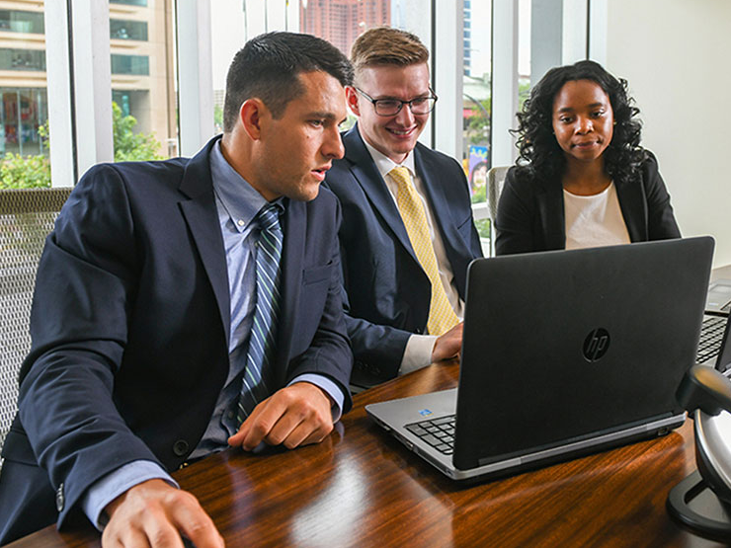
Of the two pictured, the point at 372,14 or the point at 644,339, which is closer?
the point at 644,339

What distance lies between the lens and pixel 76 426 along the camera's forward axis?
1.01 meters

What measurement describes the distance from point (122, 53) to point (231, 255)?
1.48m

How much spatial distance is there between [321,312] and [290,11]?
201 cm

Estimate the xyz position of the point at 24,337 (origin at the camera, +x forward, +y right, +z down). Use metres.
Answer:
(1.40, -0.59, 0.11)

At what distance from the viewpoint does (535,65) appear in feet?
15.5

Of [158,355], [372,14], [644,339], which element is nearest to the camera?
[644,339]

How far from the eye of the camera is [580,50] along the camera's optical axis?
16.7 feet

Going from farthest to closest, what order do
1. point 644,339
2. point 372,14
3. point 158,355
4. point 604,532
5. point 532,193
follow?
point 372,14
point 532,193
point 158,355
point 644,339
point 604,532

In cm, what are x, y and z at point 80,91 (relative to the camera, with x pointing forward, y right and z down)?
(254, -89, -57)

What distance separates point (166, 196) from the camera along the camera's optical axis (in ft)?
4.34

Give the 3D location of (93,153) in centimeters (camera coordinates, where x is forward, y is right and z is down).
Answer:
(257, -86, -38)

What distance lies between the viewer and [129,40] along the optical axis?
2647 millimetres

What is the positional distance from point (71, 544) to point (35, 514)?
1.14 feet

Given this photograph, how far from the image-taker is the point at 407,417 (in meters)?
1.22

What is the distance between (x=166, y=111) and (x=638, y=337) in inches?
83.3

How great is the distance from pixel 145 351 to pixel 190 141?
1679mm

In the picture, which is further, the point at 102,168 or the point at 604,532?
the point at 102,168

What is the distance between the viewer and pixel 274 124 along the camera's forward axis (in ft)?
4.65

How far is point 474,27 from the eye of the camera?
4116mm

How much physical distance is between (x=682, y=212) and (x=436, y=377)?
383 centimetres

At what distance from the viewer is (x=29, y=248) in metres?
1.43

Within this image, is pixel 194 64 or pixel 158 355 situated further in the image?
pixel 194 64
